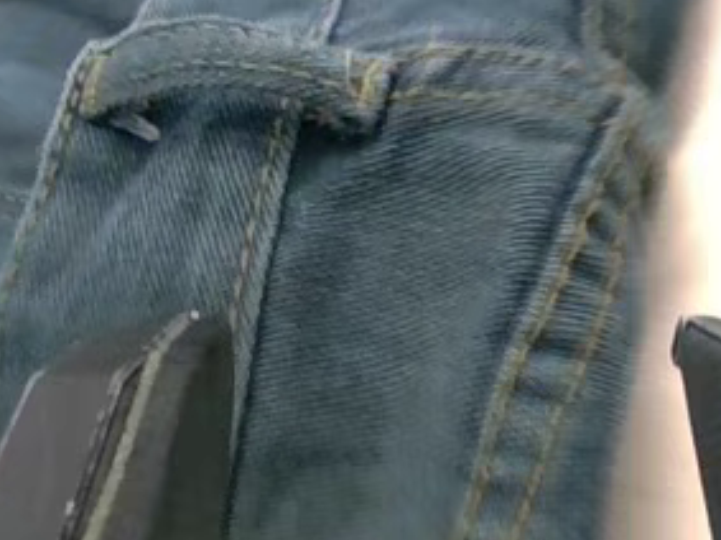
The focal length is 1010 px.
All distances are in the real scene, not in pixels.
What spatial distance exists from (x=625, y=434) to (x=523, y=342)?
1.9cm

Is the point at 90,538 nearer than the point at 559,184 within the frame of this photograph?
Yes

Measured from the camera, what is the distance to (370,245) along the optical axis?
0.157 m

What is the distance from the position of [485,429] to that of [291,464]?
3.2 cm

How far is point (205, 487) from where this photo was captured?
79 mm

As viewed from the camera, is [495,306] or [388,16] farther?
[388,16]

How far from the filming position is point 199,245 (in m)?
0.163

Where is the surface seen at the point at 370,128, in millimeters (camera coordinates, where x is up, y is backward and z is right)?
(22, -162, 1)

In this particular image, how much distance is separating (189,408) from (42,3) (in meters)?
0.204

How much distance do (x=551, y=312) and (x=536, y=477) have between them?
0.025 m

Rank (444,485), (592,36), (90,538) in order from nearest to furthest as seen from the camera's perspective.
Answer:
1. (90,538)
2. (444,485)
3. (592,36)

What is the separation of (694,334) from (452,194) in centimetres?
6.5

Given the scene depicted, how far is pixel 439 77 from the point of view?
16.3cm

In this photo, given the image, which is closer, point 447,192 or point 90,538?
point 90,538

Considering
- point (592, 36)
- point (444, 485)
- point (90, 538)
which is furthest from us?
point (592, 36)

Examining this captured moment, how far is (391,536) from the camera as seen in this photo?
135 millimetres

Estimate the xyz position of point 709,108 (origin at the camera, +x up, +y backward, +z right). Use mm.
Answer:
(25, -156, 54)

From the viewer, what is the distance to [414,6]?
7.31 inches

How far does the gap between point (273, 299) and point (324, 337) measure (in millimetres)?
11

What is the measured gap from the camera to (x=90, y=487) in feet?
0.208

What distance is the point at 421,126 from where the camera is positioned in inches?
6.33

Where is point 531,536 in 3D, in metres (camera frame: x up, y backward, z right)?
(-0.033, -0.121, 0.021)

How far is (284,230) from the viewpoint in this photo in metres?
0.161
